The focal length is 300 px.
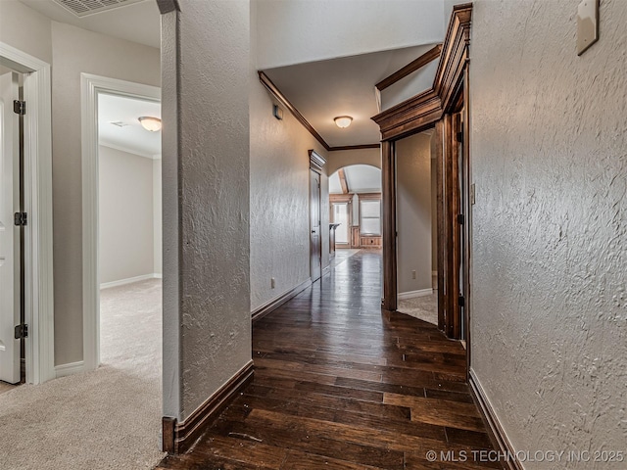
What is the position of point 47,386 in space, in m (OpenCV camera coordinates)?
(-1.64, 0.94, 1.83)

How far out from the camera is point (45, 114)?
6.12 ft

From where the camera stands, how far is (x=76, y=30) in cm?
199

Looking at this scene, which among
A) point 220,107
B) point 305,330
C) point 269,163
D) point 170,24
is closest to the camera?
point 170,24

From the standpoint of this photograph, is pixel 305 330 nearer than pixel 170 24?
No

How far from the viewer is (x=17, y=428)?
4.76 feet

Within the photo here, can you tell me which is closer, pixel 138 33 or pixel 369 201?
pixel 138 33

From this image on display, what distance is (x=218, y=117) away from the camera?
1.57 metres

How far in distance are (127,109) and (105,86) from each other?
2077 millimetres

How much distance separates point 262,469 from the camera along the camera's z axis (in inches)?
47.1

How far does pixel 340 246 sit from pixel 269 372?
11.6 m

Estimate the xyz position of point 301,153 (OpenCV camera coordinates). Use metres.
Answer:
(-0.19, -1.27, 4.59)

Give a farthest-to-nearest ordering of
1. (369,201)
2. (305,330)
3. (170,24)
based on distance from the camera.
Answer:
(369,201), (305,330), (170,24)

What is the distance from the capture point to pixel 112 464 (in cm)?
122

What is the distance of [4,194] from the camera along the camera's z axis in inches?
74.1

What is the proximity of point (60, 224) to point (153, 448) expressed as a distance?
5.04ft

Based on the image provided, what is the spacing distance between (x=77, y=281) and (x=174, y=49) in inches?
65.7

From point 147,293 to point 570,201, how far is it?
520cm

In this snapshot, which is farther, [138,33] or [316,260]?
[316,260]

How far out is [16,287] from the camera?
188 centimetres

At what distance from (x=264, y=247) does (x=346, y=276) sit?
9.56 ft

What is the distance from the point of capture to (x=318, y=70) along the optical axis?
3203mm

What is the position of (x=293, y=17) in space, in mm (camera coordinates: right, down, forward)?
(-208, -2261, 3062)
